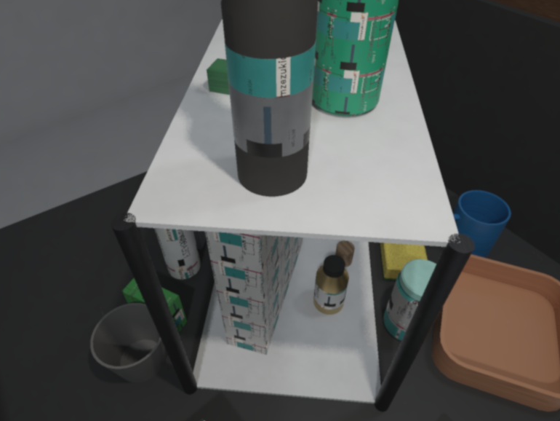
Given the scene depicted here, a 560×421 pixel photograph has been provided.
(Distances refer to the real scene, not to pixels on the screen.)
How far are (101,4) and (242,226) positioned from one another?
8.913 feet

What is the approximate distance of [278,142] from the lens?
29.0 cm

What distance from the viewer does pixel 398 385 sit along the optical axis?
458 millimetres

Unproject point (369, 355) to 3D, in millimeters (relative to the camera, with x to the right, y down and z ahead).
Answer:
(125, 202, 565)

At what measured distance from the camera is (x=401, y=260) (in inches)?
25.44

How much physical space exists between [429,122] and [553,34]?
317 millimetres

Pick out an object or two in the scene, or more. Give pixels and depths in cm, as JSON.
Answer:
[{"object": "cylinder", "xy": [345, 251], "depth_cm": 64.9}, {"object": "mug", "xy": [482, 212], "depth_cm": 70.5}, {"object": "cup", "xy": [129, 343], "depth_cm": 57.4}, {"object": "tray", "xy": [507, 334], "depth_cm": 58.9}]

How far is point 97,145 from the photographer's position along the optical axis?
2493 mm

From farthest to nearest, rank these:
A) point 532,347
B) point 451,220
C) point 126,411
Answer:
point 532,347, point 126,411, point 451,220

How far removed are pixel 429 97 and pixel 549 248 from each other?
0.414m

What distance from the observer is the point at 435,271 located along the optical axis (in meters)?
0.318

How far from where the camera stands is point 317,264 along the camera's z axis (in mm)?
675

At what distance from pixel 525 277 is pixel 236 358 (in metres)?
0.459

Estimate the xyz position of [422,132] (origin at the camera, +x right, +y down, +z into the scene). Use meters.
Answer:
(0.137, -0.075, 0.390)

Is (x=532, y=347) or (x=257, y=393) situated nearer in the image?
(x=257, y=393)

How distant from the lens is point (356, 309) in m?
0.615

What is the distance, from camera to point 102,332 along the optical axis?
1.728ft

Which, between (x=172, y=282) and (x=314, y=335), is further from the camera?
(x=172, y=282)
